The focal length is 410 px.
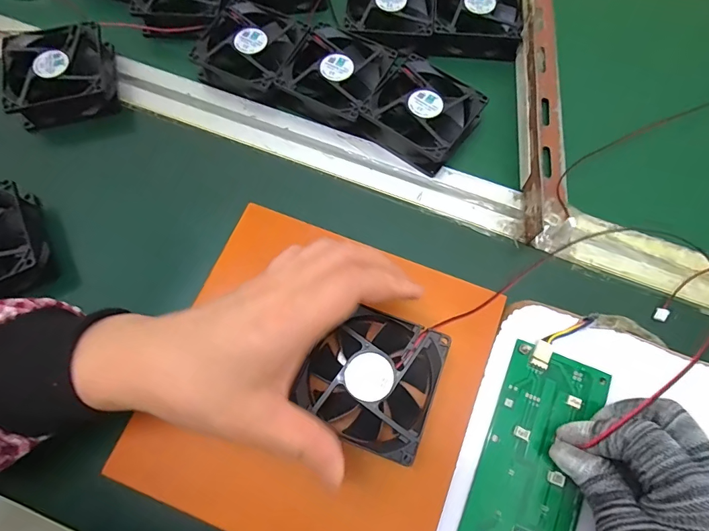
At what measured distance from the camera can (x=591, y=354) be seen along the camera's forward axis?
26.6 cm

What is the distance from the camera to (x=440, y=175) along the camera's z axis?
34.3cm

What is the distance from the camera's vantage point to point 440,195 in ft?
1.102

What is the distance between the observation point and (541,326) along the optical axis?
0.275 metres

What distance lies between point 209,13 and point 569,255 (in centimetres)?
37.6

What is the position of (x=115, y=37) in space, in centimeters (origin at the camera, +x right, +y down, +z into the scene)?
(-21.5, -20.5, 38.8)

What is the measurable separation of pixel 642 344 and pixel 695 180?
0.305 meters

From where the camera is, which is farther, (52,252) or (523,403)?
(52,252)

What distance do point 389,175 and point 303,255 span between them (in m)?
0.149

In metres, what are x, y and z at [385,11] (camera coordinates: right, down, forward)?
(0.028, -0.228, 0.376)

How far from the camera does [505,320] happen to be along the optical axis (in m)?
0.280

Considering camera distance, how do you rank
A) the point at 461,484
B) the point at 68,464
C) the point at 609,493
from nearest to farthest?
the point at 609,493
the point at 461,484
the point at 68,464

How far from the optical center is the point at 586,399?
25.8 cm

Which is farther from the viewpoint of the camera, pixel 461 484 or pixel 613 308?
pixel 613 308

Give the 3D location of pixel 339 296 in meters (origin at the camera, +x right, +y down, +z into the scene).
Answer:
(-0.007, 0.016, 0.203)

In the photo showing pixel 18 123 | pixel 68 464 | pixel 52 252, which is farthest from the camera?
pixel 18 123

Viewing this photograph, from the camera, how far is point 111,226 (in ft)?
1.378

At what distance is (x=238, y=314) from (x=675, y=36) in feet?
1.688

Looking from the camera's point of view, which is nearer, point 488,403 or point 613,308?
point 488,403

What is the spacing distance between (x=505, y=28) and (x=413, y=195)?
18.5cm

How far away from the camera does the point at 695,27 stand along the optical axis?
411 millimetres

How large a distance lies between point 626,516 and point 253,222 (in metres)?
0.290

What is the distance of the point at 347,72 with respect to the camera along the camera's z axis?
0.354 metres
